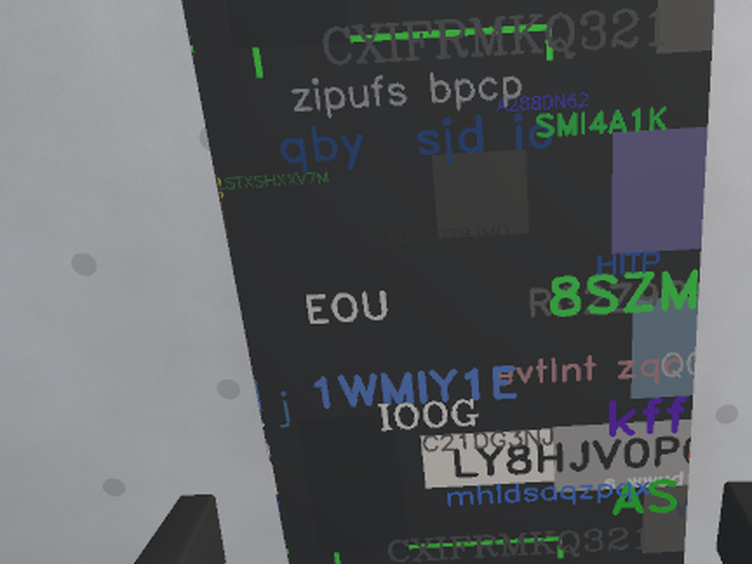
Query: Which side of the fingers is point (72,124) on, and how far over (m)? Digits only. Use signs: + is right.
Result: -0.105
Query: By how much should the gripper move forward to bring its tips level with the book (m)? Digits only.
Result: 0.082
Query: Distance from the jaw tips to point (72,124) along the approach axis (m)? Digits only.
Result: 0.099
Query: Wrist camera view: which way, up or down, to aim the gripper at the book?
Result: up
